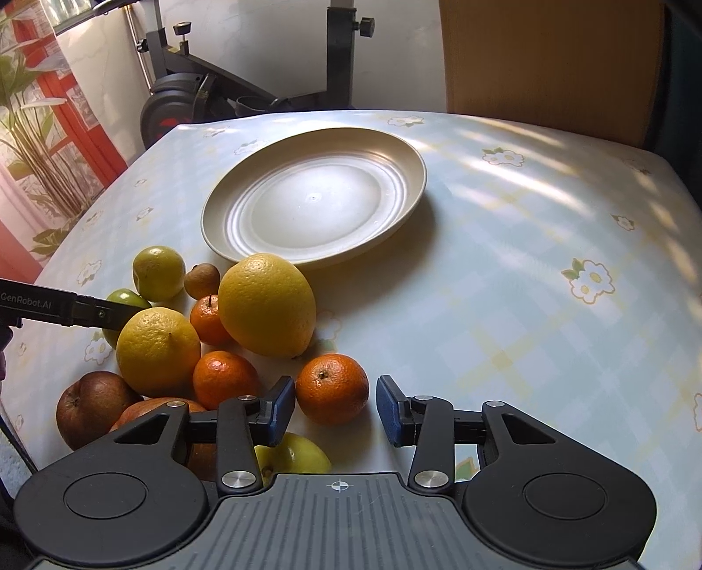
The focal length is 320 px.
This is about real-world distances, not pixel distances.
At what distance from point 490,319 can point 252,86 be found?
902 mm

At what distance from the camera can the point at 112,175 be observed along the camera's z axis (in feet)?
2.352

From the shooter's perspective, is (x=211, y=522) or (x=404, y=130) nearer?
(x=211, y=522)

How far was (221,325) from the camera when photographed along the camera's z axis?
0.203 meters

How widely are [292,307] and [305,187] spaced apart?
0.164 meters

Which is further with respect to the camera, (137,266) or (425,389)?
(137,266)

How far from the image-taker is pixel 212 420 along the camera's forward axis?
8.8 cm

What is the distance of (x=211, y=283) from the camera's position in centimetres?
23.3

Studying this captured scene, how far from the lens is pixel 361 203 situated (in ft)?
0.871

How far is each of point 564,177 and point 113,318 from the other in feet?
1.326

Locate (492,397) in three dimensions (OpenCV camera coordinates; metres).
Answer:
(0.086, 0.049, 0.163)

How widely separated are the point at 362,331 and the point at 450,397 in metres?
0.068

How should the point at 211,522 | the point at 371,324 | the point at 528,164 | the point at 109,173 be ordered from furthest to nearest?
the point at 109,173
the point at 528,164
the point at 371,324
the point at 211,522

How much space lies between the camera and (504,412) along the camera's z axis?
8.2 centimetres

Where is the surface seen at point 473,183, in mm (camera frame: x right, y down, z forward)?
(124, -113, 263)

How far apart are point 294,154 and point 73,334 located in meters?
0.308

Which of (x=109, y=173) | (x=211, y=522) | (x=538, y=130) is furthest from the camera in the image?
(x=109, y=173)

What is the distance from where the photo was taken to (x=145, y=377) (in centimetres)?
16.7

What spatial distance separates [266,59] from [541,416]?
1.240 meters

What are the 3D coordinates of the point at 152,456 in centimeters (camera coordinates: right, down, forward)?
(-4.1, 3.3, 5.9)

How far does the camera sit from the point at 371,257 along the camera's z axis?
237mm

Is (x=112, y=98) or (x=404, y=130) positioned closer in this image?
(x=404, y=130)

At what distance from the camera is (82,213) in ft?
2.162
